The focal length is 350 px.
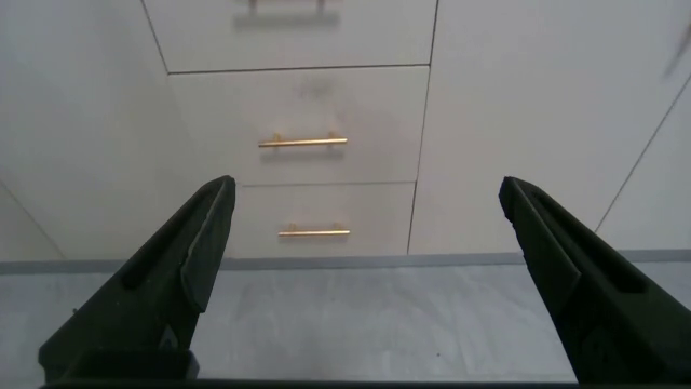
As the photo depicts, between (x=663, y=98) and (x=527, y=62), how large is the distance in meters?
0.244

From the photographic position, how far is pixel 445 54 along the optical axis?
0.506 meters

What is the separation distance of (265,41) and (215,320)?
57.1 centimetres

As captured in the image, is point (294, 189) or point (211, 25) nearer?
point (211, 25)

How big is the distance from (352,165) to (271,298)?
1.190ft

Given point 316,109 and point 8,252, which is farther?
point 8,252

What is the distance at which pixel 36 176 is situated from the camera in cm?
66.4

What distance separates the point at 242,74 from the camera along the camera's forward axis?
1.720 feet

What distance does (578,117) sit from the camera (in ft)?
1.879

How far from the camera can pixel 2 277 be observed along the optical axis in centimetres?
86.0

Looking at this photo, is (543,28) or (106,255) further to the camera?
(106,255)

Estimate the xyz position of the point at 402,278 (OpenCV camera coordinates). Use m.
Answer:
(0.131, 0.193, 0.803)

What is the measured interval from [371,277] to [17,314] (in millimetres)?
805

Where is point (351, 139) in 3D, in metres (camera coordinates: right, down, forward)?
(0.012, -0.092, 0.601)

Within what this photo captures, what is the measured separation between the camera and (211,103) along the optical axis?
554 millimetres

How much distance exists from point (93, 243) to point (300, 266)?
0.482 metres

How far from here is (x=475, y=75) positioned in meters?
0.527

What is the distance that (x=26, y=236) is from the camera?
784 millimetres

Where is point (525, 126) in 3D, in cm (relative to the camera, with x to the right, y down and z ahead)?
(30.3, -11.2, 58.7)

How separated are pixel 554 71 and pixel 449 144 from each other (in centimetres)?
18.6

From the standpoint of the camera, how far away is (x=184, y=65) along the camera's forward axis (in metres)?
0.513
